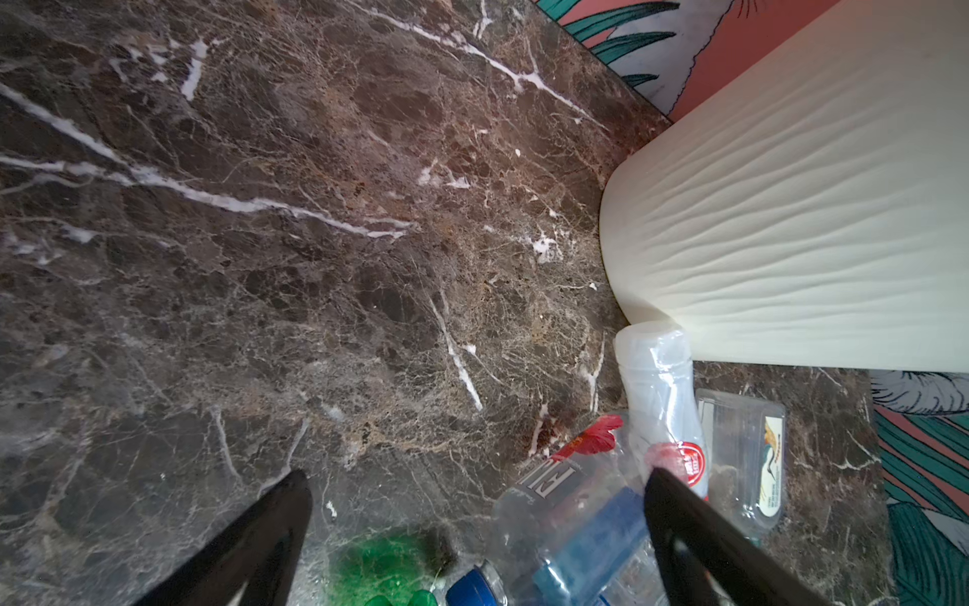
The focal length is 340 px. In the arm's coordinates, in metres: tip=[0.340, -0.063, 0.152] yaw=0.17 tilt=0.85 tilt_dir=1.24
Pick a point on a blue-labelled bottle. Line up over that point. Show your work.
Blue-labelled bottle: at (577, 519)
Going straight down, the gripper lands at: (370, 431)
Offset right in the image ≈ 0.110 m
Offset up in the image ≈ -0.045 m
Image right, in the arm's axes = (cos(yaw), sin(yaw)) = (cos(0.17), sin(0.17)) = (0.986, 0.169)
Image up, in the arm's axes = (-sin(yaw), cos(yaw)) = (-0.169, 0.986)
Move = offset right * image right + offset up * image up = 0.110 * (0.986, 0.169) + (-0.045) * (-0.169, 0.986) = (0.116, -0.026) m
Goal = tip + move = (0.340, -0.063) + (0.116, -0.026) = (0.456, -0.089) m
Distance to move = sqrt(0.116^2 + (-0.026)^2) = 0.119 m
Lined up to begin with (within 0.02 m)? 0.119 >= 0.02, so no
